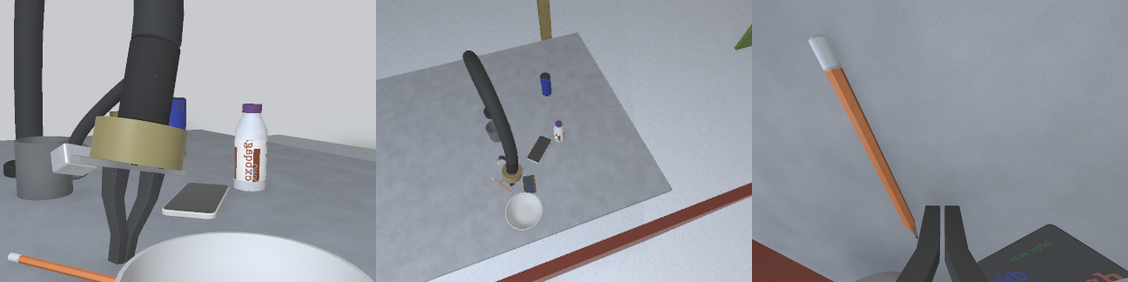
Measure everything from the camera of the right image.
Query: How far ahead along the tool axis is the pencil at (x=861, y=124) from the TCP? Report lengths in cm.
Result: 1.0 cm
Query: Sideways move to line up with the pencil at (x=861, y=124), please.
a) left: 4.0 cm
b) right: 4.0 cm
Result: a) left: 4.0 cm
